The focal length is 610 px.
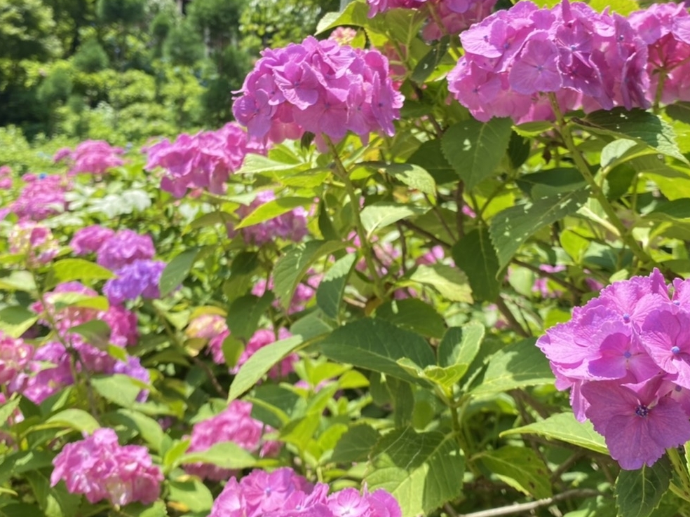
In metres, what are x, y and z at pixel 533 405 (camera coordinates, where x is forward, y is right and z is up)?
(1.23, 0.37, -0.29)

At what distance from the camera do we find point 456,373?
0.91 metres

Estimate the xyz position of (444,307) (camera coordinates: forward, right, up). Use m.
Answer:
(2.05, 0.33, -0.16)

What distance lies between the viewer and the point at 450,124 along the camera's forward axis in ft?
4.01

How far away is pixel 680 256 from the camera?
1.38 metres

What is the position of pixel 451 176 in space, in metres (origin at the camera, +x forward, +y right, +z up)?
(1.15, 0.20, 0.16)

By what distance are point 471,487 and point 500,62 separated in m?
0.98

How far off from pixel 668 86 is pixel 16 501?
1.49 meters

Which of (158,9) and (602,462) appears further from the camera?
(158,9)

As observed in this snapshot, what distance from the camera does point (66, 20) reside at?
69.4 ft

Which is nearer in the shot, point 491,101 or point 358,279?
point 491,101

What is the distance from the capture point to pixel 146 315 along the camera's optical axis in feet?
7.63

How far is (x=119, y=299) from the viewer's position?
6.46 ft

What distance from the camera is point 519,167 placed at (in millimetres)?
1175

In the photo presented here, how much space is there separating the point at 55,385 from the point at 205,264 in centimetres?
72

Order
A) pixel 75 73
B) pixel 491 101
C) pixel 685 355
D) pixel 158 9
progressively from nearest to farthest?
1. pixel 685 355
2. pixel 491 101
3. pixel 75 73
4. pixel 158 9

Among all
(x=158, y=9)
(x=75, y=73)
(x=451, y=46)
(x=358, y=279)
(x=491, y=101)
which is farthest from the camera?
(x=158, y=9)

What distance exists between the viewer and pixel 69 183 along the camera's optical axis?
10.3ft

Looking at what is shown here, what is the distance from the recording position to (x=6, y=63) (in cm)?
1692

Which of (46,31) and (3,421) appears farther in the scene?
(46,31)

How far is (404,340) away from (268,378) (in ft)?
3.51

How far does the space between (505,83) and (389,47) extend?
0.41 metres

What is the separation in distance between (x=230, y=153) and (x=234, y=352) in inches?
24.7
